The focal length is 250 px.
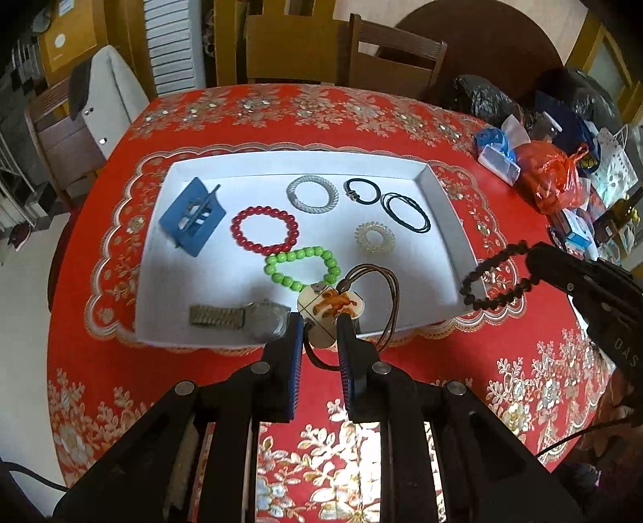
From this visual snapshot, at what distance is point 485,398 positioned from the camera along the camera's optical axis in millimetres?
201

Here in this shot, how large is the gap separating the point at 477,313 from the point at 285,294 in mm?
223

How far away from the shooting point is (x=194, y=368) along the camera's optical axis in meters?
0.184

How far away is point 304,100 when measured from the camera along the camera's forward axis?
0.404m

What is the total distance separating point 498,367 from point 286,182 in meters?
0.346

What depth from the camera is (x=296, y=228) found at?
254 mm

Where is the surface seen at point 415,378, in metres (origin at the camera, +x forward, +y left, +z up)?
(0.207, -0.093, -0.111)

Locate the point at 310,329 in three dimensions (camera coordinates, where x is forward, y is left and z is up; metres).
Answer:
(0.129, 0.004, -0.035)

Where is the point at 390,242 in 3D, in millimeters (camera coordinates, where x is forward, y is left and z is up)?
(269, -80, 23)

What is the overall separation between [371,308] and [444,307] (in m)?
0.088

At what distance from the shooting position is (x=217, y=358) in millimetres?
192

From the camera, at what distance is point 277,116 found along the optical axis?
1.193ft

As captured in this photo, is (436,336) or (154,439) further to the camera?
(436,336)

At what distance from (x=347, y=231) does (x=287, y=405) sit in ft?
0.718

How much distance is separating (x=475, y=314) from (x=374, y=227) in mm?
161

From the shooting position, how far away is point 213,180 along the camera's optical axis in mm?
277

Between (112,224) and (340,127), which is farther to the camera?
(340,127)

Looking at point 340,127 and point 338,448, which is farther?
point 340,127

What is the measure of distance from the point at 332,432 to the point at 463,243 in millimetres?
244

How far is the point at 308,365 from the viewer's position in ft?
0.664

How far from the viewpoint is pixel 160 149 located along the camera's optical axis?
11.81 inches

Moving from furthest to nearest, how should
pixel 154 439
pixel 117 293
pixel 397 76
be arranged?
1. pixel 397 76
2. pixel 117 293
3. pixel 154 439

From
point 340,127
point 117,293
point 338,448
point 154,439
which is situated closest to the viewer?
point 154,439
